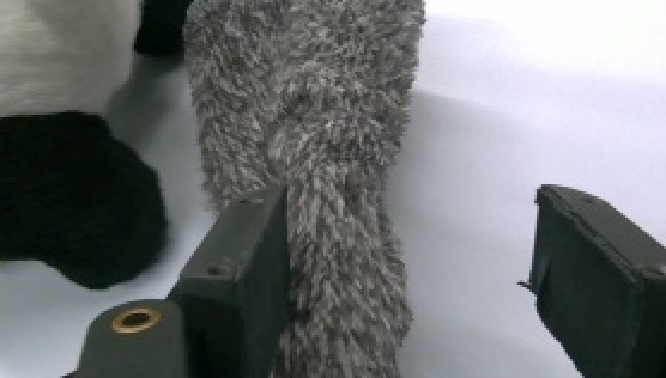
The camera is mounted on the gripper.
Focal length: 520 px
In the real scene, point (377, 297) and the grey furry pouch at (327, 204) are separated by 0.9 in, point to point.
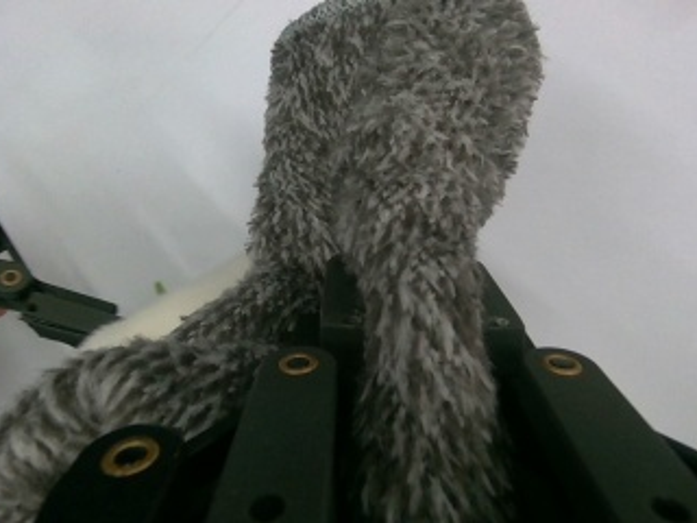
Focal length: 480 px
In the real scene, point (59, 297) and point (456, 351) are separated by 5.5 in, point to point.
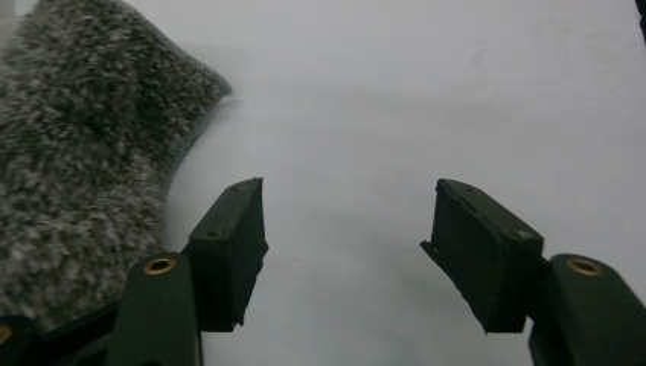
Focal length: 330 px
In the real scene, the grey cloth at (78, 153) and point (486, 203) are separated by 5.1 in, point to point.
